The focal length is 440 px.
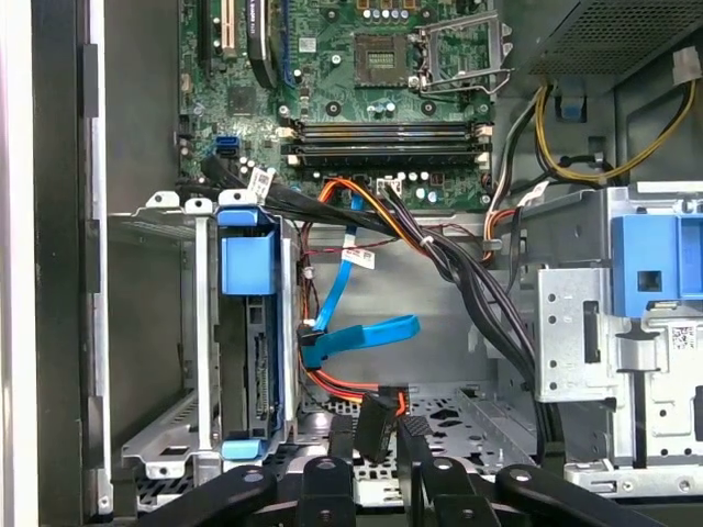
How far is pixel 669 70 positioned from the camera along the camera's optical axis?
0.961 feet

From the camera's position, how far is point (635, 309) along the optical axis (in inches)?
7.43

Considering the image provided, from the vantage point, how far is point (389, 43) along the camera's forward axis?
340 millimetres

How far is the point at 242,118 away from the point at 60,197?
0.185m

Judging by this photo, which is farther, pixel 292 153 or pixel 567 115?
pixel 567 115

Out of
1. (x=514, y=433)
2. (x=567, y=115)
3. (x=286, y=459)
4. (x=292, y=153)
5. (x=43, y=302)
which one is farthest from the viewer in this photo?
(x=567, y=115)

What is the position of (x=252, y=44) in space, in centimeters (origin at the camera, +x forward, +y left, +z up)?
(27.2, 6.1, 14.1)

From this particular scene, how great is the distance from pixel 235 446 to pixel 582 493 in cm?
14.3

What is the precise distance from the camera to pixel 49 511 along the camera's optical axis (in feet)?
0.585

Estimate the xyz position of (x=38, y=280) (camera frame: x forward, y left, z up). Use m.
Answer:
(0.179, 0.129, -0.005)

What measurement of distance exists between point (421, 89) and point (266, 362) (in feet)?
0.804

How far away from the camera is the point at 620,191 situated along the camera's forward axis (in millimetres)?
199

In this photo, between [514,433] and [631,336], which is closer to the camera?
[631,336]

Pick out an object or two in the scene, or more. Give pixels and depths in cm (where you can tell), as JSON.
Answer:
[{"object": "black cable connector", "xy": [374, 423]}, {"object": "disk", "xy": [247, 331], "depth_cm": 20.3}]

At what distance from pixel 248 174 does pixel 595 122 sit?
0.936ft

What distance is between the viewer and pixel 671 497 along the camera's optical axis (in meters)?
0.195

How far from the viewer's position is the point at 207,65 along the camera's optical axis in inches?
12.97

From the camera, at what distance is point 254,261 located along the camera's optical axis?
198 mm
